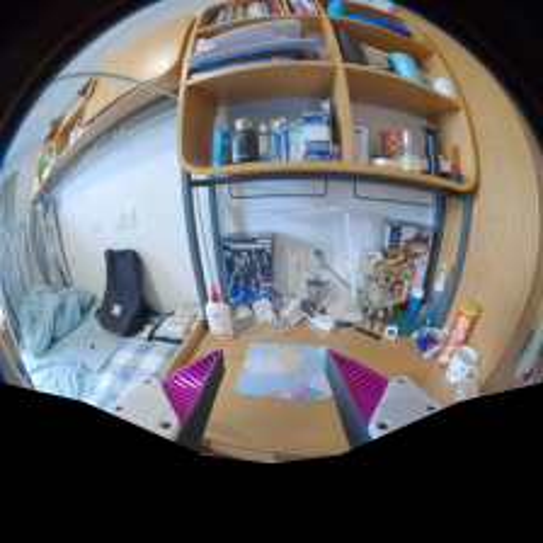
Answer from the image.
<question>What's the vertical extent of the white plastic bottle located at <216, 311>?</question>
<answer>17.9 centimetres</answer>
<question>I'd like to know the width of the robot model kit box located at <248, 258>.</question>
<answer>16.7 centimetres</answer>
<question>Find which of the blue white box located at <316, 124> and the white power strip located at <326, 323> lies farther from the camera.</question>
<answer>the white power strip</answer>
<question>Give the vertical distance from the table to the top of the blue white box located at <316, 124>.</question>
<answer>67.8 centimetres</answer>
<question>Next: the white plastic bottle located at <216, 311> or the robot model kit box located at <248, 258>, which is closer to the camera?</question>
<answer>the white plastic bottle</answer>
